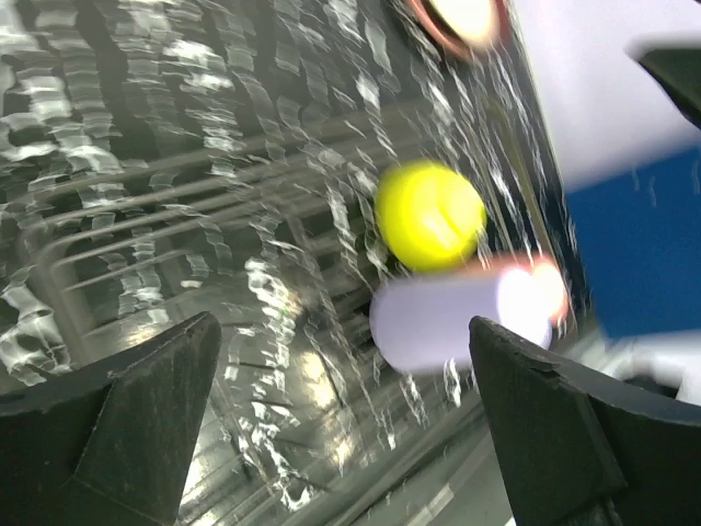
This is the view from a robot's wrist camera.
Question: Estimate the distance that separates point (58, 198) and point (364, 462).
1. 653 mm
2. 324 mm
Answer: 2

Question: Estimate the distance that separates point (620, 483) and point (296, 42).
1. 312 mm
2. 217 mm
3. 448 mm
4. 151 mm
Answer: 3

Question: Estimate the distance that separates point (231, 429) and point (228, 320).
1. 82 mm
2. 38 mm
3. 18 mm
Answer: 1

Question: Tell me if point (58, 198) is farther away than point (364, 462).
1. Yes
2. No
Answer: 2

